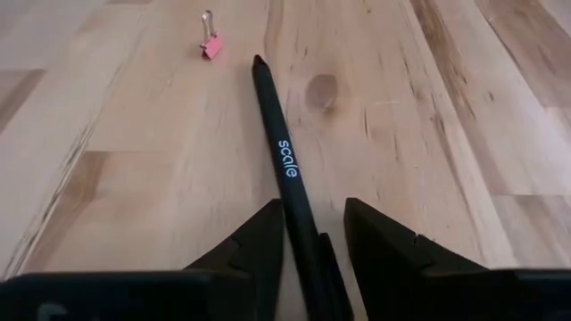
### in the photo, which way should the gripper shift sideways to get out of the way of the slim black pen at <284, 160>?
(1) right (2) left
1

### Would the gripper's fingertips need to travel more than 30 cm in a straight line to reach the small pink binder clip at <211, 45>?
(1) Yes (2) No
2

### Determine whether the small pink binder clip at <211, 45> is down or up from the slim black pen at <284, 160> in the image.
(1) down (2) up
2

